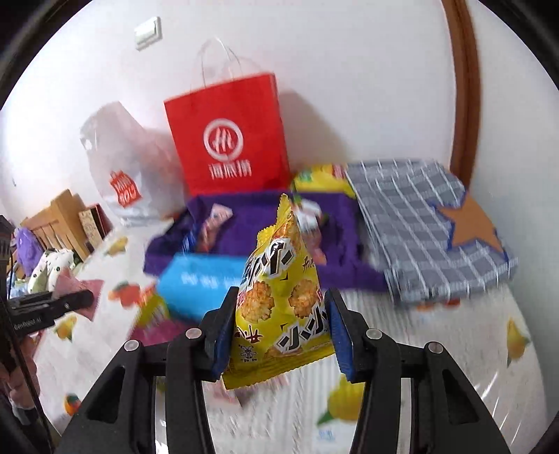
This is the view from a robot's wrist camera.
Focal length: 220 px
How far into the scene is the yellow cracker bag at [283, 297], counting from the camera, in cm? A rough figure will do.

9 centimetres.

Compare the depth of point [334, 74] and point [172, 146]; which is closer to the camera?

Point [334, 74].

Of point [454, 332] and point [111, 266], which lies nearer to the camera?

Point [454, 332].

What depth does the camera see point [457, 299] at, in cm? A rough figure will do.

21 centimetres.

What is the direct line distance between point [334, 74] and the yellow cracker bag at [283, 297], in cm? A rough figure will do.

49 centimetres.

Say how far point [310, 165] is from point [111, 266]. (Unit: cm) A rough figure will do.

52 centimetres.

Work out how far point [310, 165] is from the camera's viewpoint. (Unit: cm) A rough figure will do.

51 centimetres.

